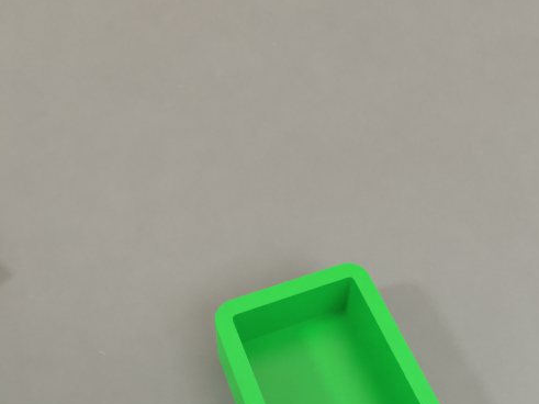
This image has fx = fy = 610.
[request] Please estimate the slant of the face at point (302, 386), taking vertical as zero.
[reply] 90°
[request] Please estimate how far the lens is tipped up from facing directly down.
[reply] 38°
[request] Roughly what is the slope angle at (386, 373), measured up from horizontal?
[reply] 90°
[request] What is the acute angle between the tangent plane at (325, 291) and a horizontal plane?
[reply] 90°
